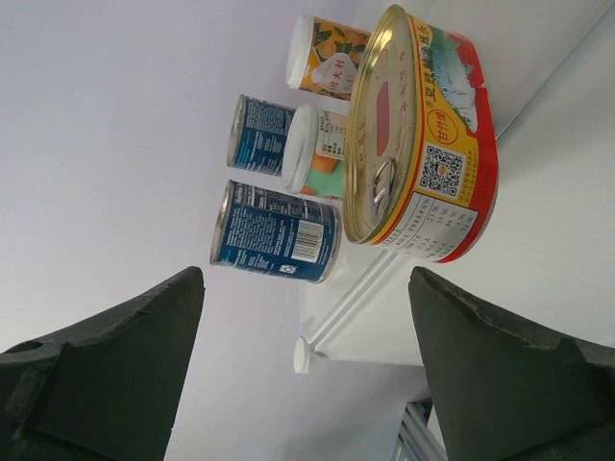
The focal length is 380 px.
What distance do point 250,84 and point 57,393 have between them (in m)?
0.529

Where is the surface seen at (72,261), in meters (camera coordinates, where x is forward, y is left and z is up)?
(0.540, 0.345, -0.046)

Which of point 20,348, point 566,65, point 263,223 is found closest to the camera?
point 20,348

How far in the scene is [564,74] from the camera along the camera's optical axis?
0.453ft

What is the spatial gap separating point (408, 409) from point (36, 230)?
701 millimetres

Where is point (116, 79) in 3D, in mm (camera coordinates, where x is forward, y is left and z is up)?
(497, 259, 202)

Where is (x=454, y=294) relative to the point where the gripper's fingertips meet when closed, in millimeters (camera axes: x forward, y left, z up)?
(-41, -43, -2)

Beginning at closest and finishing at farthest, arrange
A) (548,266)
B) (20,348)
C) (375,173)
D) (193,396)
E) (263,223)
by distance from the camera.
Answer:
(20,348), (375,173), (548,266), (263,223), (193,396)

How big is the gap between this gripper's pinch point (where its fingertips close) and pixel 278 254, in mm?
197

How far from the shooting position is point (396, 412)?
73.5cm

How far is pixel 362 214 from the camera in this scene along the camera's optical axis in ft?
0.593

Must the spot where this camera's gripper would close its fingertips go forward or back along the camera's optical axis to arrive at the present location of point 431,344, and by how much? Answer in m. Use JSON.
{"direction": "back", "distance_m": 0.029}

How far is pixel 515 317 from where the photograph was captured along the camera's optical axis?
0.304 ft

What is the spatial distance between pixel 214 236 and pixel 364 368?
17.90 inches

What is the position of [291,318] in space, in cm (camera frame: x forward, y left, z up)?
(63.4, 3.2, -14.9)

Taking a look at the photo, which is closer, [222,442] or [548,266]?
[548,266]

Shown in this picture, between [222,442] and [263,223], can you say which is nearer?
[263,223]

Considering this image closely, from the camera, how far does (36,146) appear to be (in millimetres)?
497

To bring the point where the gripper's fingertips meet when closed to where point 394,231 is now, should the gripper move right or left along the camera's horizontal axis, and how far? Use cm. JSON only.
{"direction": "right", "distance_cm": 3.5}

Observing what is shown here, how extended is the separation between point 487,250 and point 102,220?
0.510 meters

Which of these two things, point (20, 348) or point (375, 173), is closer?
point (20, 348)

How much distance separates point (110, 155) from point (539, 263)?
52.4 cm

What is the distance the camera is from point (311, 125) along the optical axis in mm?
260

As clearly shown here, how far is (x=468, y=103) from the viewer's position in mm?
158

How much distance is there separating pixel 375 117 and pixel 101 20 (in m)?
0.464

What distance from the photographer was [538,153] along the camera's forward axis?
16.8cm

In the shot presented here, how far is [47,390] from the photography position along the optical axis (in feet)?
0.202
